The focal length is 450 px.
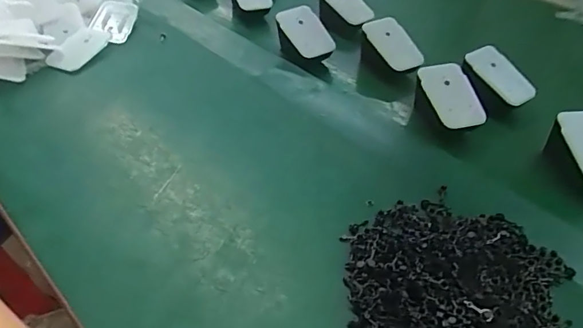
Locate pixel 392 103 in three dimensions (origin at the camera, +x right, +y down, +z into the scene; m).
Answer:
(0.099, -0.059, 0.443)

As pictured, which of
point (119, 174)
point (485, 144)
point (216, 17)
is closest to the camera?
point (485, 144)

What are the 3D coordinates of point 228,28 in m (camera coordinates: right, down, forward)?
(-0.075, -0.162, 0.540)

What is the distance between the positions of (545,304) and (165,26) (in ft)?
1.544

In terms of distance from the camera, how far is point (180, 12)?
56.5 cm

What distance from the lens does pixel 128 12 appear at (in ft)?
1.734

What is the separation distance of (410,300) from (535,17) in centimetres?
49.9

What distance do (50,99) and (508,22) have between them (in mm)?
615

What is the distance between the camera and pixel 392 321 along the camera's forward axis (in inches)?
10.60

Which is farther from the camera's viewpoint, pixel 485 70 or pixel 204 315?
pixel 204 315

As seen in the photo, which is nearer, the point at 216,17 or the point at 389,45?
the point at 389,45

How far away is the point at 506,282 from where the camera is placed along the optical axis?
0.287 metres

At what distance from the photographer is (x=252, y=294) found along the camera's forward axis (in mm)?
483

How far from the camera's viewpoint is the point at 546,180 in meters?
0.368

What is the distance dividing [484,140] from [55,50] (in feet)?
1.412

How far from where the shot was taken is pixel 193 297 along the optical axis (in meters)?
0.481

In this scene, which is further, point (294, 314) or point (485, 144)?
point (294, 314)

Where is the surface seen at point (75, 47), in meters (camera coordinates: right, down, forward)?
(-0.228, -0.123, 0.478)

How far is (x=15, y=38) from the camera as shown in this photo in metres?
0.453

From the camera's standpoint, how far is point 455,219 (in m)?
0.323

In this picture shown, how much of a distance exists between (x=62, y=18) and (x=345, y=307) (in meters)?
0.443

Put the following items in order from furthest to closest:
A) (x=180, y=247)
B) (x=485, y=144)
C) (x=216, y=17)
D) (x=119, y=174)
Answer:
(x=216, y=17)
(x=119, y=174)
(x=485, y=144)
(x=180, y=247)

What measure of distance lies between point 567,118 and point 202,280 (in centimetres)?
30.2
